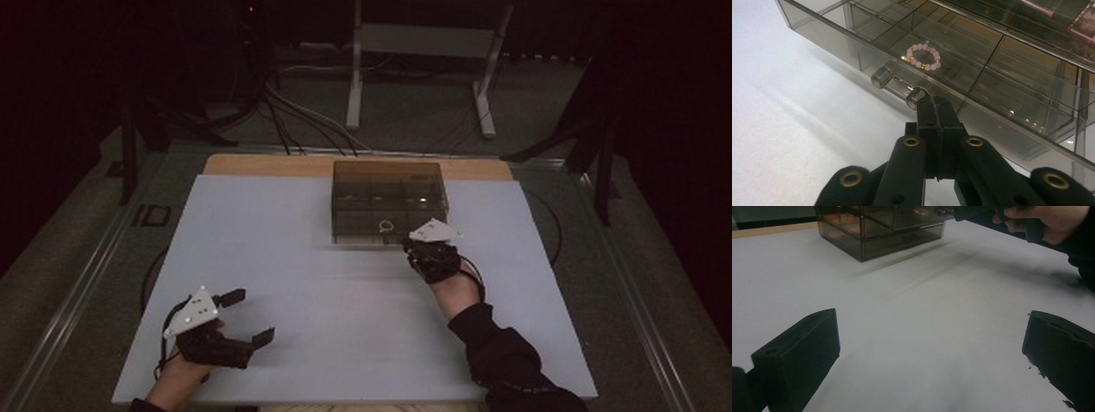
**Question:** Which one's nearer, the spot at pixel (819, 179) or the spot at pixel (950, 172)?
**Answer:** spot at pixel (950, 172)

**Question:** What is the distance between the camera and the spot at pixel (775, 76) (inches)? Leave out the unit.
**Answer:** 8.1

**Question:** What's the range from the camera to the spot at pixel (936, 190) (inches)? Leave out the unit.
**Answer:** 6.2

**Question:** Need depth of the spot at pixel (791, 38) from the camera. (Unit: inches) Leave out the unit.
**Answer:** 9.6

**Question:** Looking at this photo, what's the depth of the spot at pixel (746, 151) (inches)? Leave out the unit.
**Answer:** 6.2

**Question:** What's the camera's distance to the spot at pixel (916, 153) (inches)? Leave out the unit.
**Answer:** 2.6

